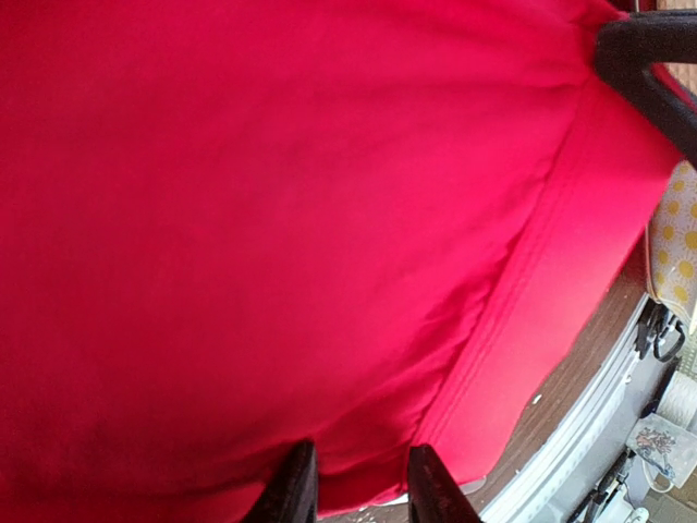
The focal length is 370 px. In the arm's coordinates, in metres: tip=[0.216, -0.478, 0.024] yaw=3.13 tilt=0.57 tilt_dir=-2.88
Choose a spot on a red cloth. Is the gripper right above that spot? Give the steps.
Red cloth: at (338, 223)
Where the gripper would land: (358, 454)
Offset right in the image: about -0.006 m
Offset up in the image: about 0.065 m
Image right, in the arm's axes = (cos(yaw), sin(yaw)) = (cos(3.13), sin(3.13)) = (-1.000, 0.012)
Image up, in the arm's axes = (-sin(yaw), cos(yaw)) = (-0.012, -1.000)
Move = offset right * image right + offset up * image up = -0.006 * (-1.000, 0.012) + 0.065 * (-0.012, -1.000) = (0.005, -0.065) m
Goal = tip + move = (0.216, -0.478) + (0.005, -0.065) = (0.221, -0.543) m
Length of the move = sqrt(0.005^2 + (-0.065)^2) = 0.065 m
Lined up (within 0.02 m)? 0.065 >= 0.02, so no
